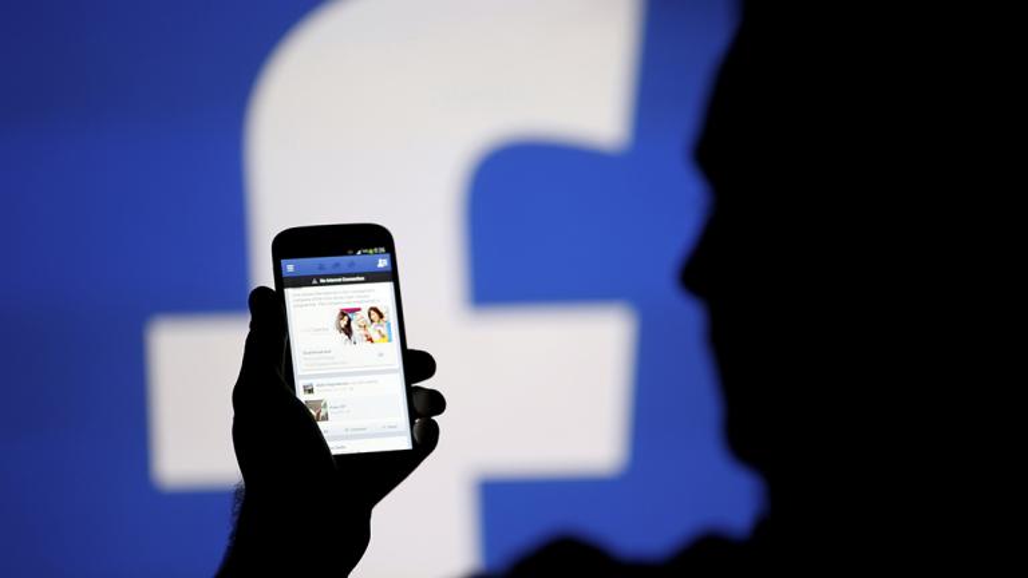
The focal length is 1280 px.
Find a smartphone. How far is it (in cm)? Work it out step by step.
Pixel: (347, 333)
Opposite edges: (323, 226), (371, 451)
Apparent size = sqrt((371 - 323)^2 + (451 - 226)^2) = 230 px
Actual size: about 13.0 cm
Depth = focal length * actual size / apparent size = 1280 * 13.0 / 230 = 72.3 cm
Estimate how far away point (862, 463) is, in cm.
91.5
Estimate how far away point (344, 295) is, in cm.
73.0
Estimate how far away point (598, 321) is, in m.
0.898
